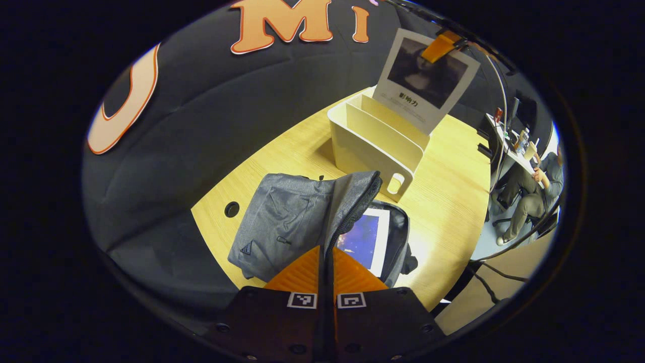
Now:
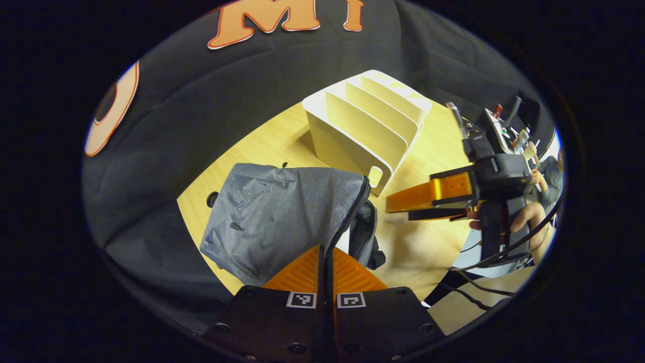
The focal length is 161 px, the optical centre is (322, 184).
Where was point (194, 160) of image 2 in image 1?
[211, 168]
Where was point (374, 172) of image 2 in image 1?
[395, 180]
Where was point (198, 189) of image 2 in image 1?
[215, 199]
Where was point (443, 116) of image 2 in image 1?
[449, 123]
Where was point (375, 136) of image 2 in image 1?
[394, 144]
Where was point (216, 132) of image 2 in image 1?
[235, 141]
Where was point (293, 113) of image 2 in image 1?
[309, 125]
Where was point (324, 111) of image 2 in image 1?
[345, 122]
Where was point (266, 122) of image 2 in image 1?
[283, 133]
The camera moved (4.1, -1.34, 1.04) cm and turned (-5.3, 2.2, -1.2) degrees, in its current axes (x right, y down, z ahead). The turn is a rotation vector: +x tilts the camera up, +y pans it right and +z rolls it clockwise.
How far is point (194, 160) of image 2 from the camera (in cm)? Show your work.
Match in image 1: (211, 168)
Lens distortion: too large to triangulate
Depth by eye ~ 36.5 cm
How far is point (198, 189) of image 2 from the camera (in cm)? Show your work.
Match in image 1: (215, 199)
Lens distortion: too large to triangulate
Depth by eye ~ 40.1 cm
